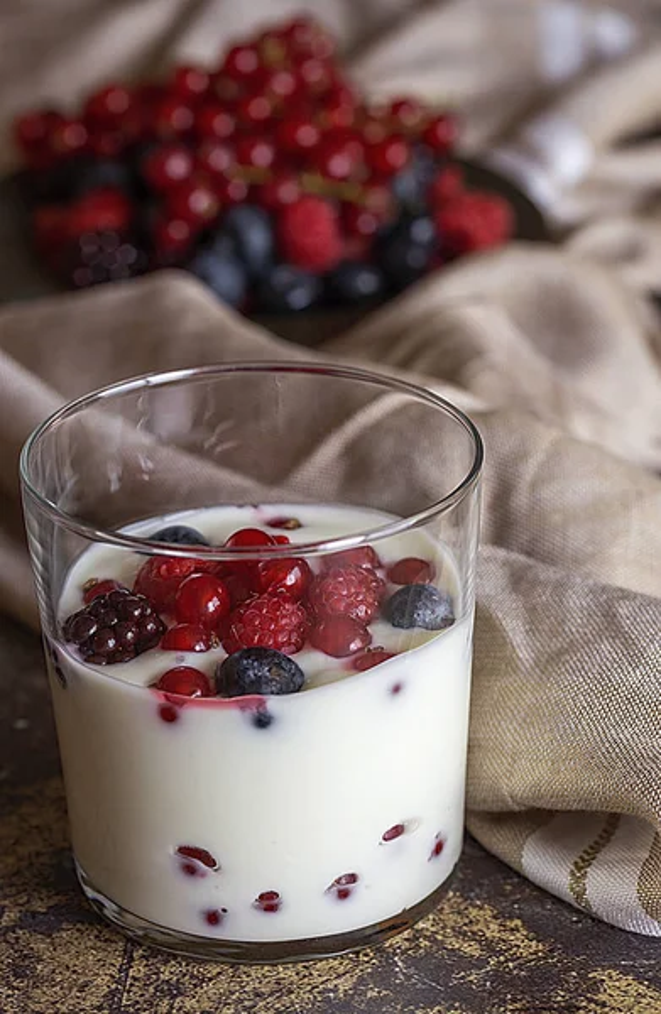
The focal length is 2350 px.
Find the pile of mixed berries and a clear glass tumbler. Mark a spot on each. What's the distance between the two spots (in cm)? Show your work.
Pile of mixed berries: pixel (252, 181), depth ≈ 72.0 cm
Clear glass tumbler: pixel (261, 651), depth ≈ 40.9 cm
Offset across the image ≈ 12.5 cm
Depth offset = 72.0 − 40.9 = 31.1 cm
Total distance = √(offset across the image² + depth offset²) = √(12.5² + 31.1²) = 33.5 cm
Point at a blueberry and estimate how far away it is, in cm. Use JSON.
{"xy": [257, 673], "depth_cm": 40.7}
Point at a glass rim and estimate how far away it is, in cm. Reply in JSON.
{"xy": [249, 550], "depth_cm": 39.6}
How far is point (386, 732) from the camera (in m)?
0.422
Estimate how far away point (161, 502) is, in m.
0.507
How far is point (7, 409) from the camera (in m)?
0.534
